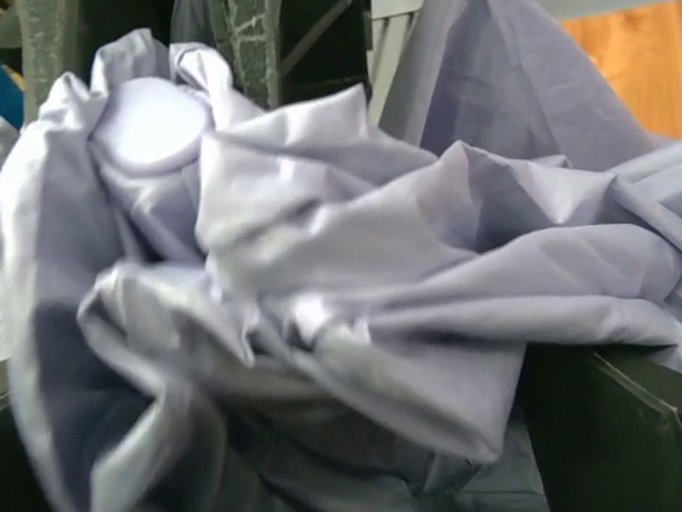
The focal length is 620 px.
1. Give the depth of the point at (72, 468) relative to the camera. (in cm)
8 cm.
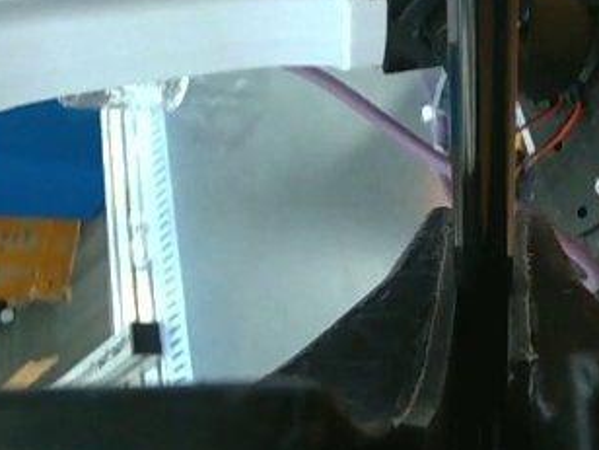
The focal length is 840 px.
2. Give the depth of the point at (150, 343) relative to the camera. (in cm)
77 cm.
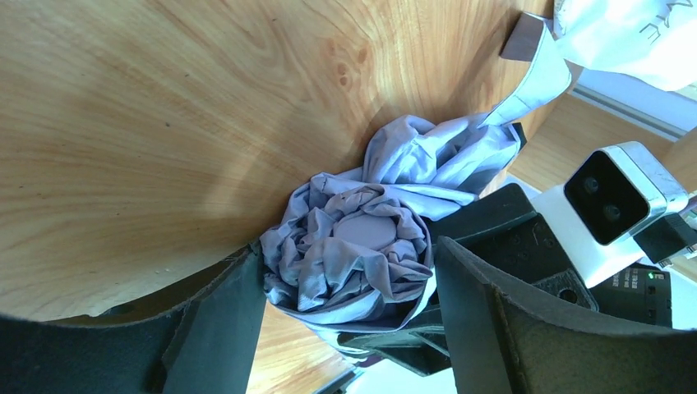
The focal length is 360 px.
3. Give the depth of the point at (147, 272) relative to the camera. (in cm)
11 cm.
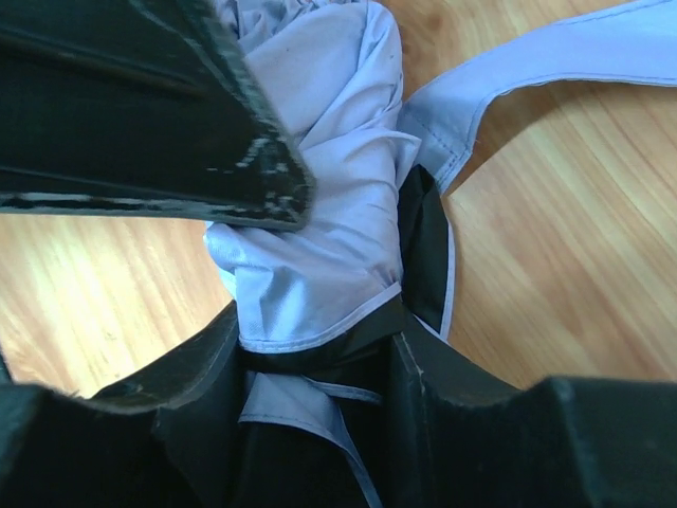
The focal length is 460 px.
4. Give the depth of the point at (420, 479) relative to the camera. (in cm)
8 cm.
